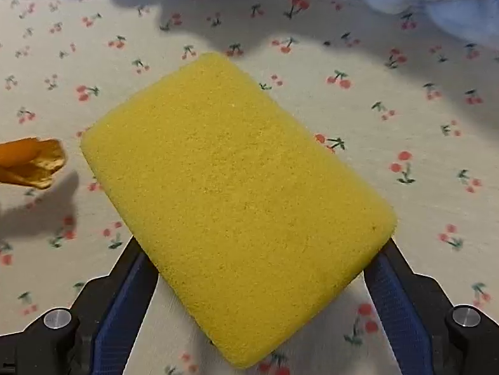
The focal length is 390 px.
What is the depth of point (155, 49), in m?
0.246
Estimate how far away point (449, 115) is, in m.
0.204
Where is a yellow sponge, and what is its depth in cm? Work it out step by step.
Pixel: (233, 221)
Endpoints: (153, 262), (310, 132)
Span in the image = √((310 - 153)² + (262 - 132)²) = 204 px
Actual span ≈ 5.7 cm
Distance = focal length · actual span / span in the image = 390 · 5.7 / 204 = 10.9 cm
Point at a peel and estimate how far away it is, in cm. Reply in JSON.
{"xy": [12, 168], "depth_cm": 15.8}
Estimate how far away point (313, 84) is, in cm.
22.3
